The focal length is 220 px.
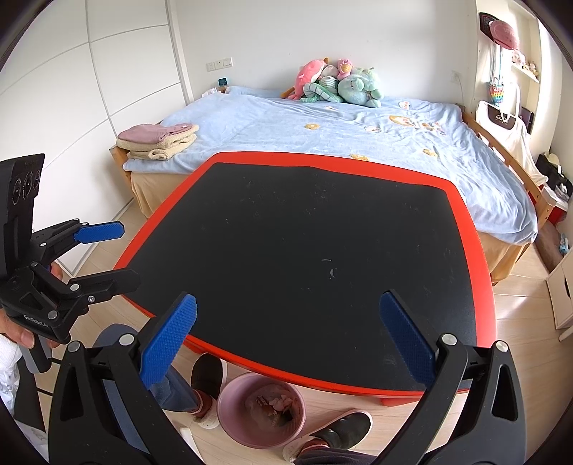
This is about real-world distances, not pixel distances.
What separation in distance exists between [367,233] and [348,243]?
0.044 meters

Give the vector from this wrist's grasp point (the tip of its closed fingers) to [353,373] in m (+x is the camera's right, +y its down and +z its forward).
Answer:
(0.081, 0.136, 0.090)

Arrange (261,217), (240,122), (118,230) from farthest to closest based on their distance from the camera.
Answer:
(240,122) → (261,217) → (118,230)

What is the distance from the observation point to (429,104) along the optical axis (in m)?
1.092

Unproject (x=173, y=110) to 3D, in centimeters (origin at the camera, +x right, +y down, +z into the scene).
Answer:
(-100.2, -108.0, 156.2)

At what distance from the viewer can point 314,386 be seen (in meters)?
0.217

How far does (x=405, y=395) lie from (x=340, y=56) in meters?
1.723

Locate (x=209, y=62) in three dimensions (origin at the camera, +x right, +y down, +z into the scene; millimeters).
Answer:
(-654, -1446, 1383)

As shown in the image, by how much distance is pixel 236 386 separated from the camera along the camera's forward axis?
45.4 centimetres

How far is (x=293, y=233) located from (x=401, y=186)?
0.933ft

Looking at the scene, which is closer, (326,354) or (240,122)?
(326,354)

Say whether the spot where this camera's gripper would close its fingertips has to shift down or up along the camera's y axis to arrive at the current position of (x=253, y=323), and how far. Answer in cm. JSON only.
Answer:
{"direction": "down", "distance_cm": 8.9}

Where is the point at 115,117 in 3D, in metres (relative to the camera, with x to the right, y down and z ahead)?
(-1.190, -0.800, 1.029)

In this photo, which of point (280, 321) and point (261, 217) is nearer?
point (280, 321)

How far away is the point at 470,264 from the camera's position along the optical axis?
0.293 m

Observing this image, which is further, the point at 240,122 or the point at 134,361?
the point at 240,122

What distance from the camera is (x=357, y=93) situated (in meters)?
1.078

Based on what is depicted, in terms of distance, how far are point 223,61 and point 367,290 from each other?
1.940 metres

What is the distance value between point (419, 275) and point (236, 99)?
1415mm

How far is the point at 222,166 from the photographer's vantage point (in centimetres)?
58.5

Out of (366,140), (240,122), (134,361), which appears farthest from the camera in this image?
(240,122)

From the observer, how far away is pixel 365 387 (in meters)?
0.204

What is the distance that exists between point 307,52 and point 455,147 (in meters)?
1.172

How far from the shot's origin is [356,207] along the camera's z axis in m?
0.420

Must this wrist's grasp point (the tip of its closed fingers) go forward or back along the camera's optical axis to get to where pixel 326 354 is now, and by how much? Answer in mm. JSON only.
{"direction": "forward", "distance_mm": 113}

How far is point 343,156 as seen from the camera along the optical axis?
0.682 metres

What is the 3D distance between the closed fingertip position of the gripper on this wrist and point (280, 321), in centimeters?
17.3
